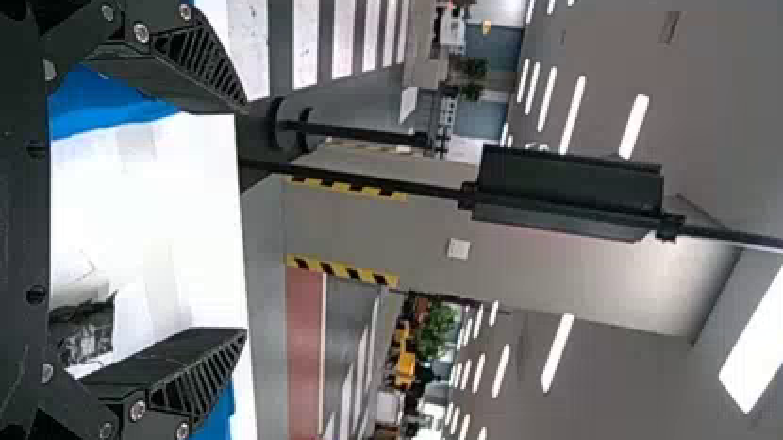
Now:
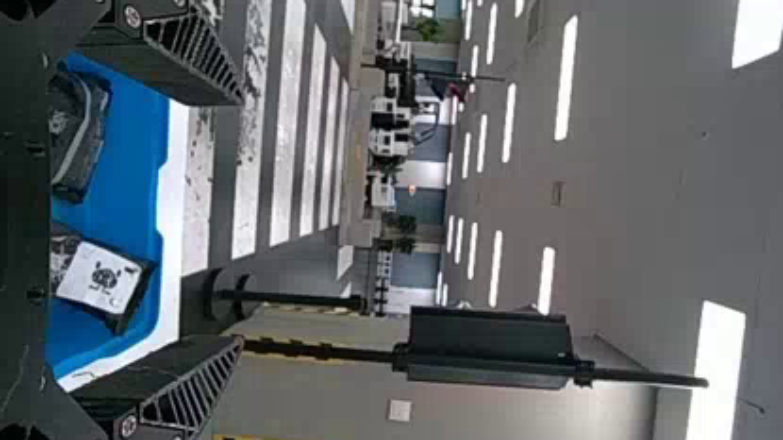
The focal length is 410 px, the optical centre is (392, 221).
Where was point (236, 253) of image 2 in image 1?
[298, 83]
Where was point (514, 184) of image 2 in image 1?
[613, 16]
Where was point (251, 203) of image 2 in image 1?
[312, 26]
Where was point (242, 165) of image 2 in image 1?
out of view
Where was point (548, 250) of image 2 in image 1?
[641, 98]
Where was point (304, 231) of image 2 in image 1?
[367, 66]
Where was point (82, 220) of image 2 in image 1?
out of view
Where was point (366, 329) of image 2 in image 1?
[432, 168]
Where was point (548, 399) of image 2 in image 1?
[616, 251]
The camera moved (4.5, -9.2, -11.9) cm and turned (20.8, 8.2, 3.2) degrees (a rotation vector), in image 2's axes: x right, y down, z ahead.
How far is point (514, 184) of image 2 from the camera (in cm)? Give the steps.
Match in image 1: (613, 16)
Lens distortion: small
With the camera's turn undone = (613, 16) rotated by (-20.8, -8.2, -3.2) degrees = (518, 178)
Disparity in y = 178 - 184 = -6 px, too small to triangulate
Estimated depth ≈ 620.4 cm
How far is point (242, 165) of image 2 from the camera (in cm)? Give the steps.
Match in image 1: out of view, so can't triangulate
Estimated depth ≈ 272.1 cm
